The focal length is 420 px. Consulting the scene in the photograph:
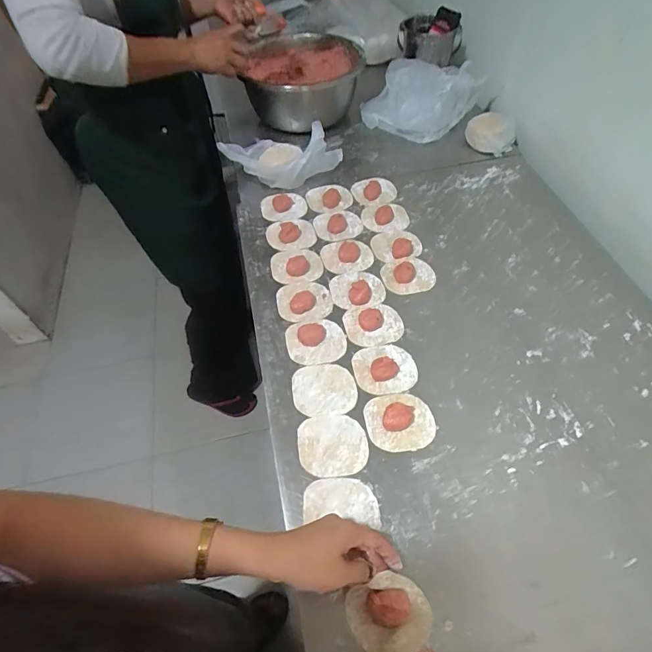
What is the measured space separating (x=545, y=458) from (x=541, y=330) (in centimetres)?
19.9

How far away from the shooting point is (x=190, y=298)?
4.268 ft

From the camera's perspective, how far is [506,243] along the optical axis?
736mm

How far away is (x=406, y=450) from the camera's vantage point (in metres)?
0.526

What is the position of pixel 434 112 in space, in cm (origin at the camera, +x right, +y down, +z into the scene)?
(22.6, -44.4, 87.4)

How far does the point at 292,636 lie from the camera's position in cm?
107.0

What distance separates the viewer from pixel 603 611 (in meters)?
0.422

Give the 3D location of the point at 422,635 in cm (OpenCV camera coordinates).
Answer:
(9.3, 29.9, 40.3)

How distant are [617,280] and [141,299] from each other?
5.062 ft

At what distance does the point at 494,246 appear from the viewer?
0.735 meters

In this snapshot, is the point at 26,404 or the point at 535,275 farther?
the point at 26,404

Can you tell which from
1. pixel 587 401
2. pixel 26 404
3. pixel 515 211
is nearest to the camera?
pixel 587 401

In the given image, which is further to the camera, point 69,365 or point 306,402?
point 69,365

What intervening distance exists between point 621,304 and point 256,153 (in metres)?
0.712

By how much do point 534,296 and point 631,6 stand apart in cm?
65.8

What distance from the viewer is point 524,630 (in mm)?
416

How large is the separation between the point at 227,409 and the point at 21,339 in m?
0.890

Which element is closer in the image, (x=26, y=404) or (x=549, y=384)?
(x=549, y=384)

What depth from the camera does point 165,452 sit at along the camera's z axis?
1.358 metres

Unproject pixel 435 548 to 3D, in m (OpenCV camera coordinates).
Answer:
(0.121, 0.246, 0.463)

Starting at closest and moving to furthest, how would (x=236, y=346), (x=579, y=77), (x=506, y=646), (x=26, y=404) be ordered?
(x=506, y=646), (x=579, y=77), (x=236, y=346), (x=26, y=404)

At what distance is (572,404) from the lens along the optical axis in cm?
55.1

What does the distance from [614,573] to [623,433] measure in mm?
167
